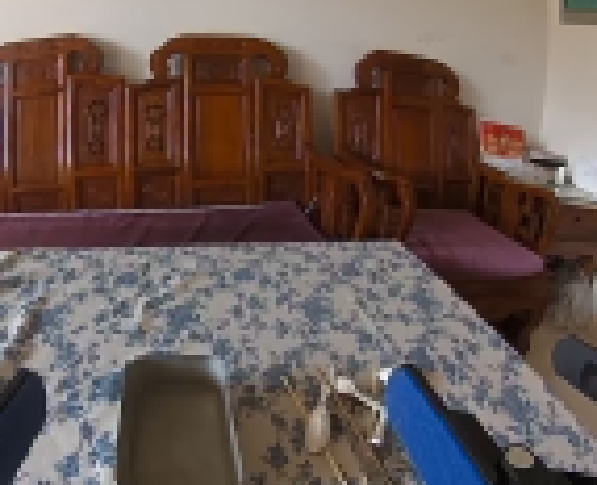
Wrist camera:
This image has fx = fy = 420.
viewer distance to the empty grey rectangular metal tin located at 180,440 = 43.1 centimetres
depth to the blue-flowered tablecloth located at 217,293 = 75.0 centimetres
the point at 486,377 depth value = 59.7 centimetres
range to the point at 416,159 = 173.4 centimetres
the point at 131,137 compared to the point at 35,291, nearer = the point at 35,291
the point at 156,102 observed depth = 143.6 centimetres
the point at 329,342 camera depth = 65.3 centimetres
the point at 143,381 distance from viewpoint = 49.0 centimetres
